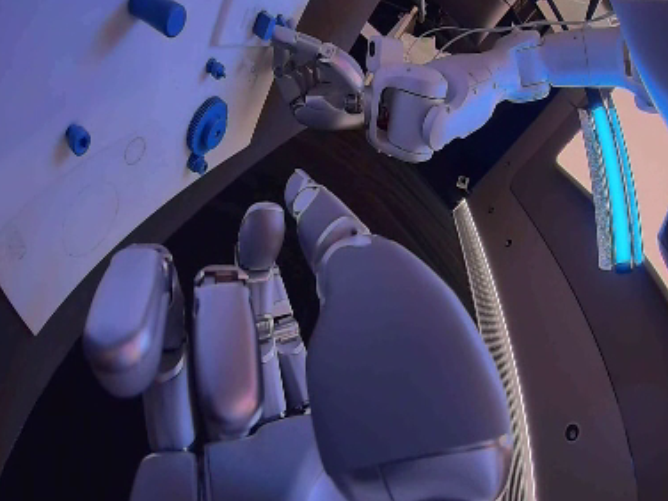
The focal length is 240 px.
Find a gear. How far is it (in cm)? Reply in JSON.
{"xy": [208, 125], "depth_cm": 23.3}
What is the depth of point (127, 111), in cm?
13.2
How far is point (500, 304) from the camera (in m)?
1.682
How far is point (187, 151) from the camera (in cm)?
24.8
